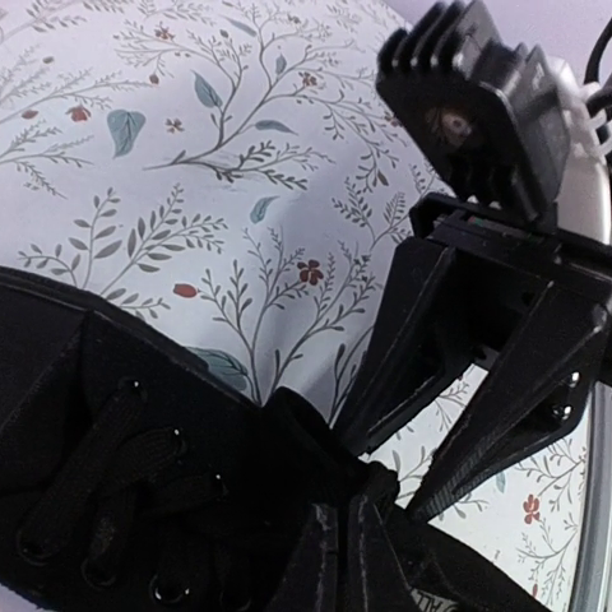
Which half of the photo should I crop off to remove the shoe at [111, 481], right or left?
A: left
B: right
A
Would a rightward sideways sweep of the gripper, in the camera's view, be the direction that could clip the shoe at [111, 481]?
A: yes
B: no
B
